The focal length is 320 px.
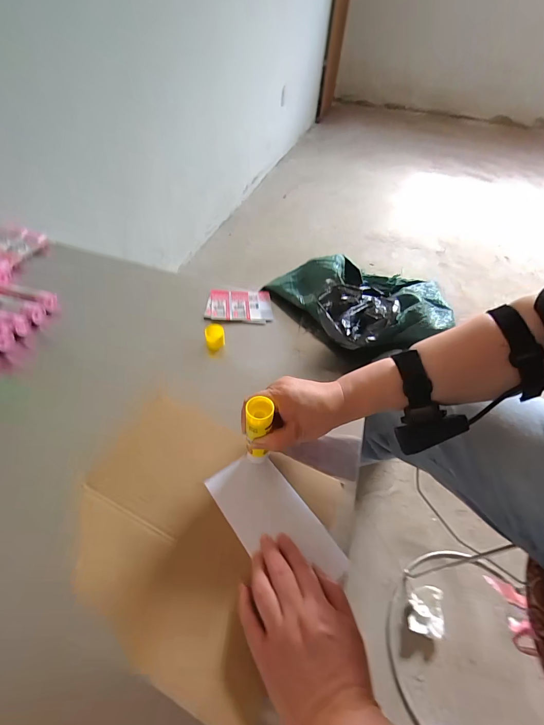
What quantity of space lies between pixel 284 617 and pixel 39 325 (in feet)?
1.839

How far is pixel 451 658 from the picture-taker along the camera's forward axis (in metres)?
0.666

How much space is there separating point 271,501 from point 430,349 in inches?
9.65

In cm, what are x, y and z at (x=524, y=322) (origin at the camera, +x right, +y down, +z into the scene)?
(24.9, -4.0, 31.7)

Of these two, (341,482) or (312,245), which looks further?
(312,245)

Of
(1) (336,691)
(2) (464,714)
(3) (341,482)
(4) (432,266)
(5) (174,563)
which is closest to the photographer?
(1) (336,691)

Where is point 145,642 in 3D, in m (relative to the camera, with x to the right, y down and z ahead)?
(-0.111, 0.246, 0.282)

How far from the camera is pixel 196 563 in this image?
0.327m

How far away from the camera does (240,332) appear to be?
57.1 centimetres

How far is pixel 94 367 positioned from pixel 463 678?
94.4cm

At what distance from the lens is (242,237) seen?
182.9cm

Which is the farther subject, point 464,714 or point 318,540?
point 464,714

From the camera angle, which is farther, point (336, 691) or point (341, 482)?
point (341, 482)

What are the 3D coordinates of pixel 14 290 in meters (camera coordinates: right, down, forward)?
(-0.442, -0.123, 0.551)

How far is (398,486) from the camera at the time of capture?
0.895m

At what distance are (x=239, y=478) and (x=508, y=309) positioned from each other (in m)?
0.348

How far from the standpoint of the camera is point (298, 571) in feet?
1.010

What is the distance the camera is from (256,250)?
6.108ft

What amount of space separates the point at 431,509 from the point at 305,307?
25.92 inches

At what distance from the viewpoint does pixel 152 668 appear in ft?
0.891

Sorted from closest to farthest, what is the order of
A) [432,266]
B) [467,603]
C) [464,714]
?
[464,714], [467,603], [432,266]

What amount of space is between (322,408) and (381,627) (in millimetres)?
646

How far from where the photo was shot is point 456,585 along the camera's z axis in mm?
757
